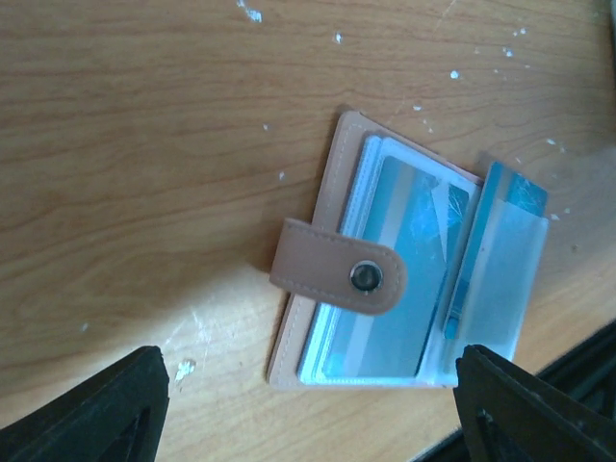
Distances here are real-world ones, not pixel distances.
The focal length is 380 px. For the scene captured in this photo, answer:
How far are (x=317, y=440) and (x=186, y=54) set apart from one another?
0.494 feet

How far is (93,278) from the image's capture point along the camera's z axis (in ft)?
0.34

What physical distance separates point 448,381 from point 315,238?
0.12m

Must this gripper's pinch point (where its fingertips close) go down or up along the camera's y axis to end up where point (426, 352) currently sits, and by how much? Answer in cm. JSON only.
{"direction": "down", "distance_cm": 1.9}

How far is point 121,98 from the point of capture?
100 millimetres

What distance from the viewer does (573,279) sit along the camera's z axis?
10.01 inches

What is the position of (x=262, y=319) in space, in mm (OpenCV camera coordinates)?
(-15, 31, 133)

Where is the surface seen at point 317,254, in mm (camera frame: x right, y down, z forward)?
(4, 7, 117)

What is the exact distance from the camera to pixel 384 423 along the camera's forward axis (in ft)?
0.58

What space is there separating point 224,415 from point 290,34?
13.1cm

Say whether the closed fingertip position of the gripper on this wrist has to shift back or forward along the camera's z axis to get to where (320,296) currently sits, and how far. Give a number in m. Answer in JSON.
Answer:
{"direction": "forward", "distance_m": 0.020}

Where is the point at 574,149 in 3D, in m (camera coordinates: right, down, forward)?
(0.164, -0.050, 0.227)

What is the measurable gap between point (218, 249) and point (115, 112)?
0.05 m

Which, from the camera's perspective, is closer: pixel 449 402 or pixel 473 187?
pixel 473 187

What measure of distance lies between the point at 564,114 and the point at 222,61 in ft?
0.67

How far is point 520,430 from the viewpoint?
68mm

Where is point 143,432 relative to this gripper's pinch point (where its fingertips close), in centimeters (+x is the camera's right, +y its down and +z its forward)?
(-3.8, 1.0, -1.1)

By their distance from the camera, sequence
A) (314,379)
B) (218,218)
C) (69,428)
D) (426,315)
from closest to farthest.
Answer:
(69,428)
(218,218)
(314,379)
(426,315)

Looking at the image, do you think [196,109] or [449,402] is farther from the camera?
[449,402]

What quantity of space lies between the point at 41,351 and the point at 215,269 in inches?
2.00

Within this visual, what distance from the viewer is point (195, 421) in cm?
12.6

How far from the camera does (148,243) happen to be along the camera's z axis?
10.9cm

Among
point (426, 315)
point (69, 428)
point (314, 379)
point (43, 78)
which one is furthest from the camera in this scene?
point (426, 315)

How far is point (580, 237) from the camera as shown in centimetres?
25.0

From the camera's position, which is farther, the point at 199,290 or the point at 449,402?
the point at 449,402

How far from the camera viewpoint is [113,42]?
0.10 m

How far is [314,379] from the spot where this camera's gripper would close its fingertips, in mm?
49
